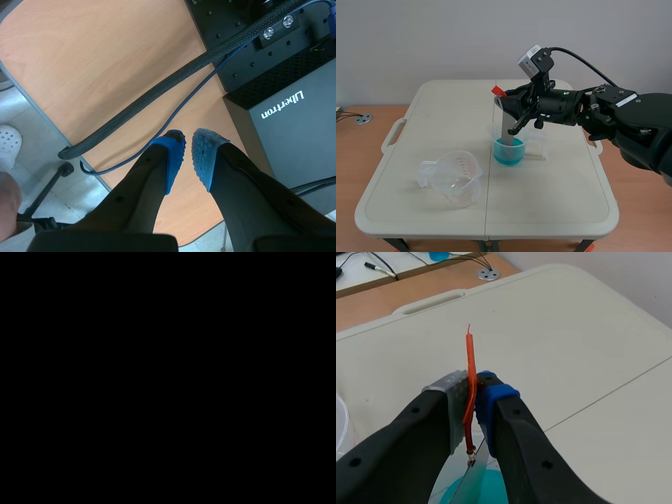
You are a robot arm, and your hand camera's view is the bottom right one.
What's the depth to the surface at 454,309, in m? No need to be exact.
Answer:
0.40 metres from the camera.
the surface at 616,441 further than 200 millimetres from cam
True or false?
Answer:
True
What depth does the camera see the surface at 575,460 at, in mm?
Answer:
It's 260 millimetres away.
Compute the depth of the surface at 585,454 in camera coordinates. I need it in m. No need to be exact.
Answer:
Roughly 0.26 metres.
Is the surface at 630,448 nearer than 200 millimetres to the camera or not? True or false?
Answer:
False
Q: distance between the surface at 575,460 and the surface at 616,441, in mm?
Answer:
Roughly 50 millimetres.
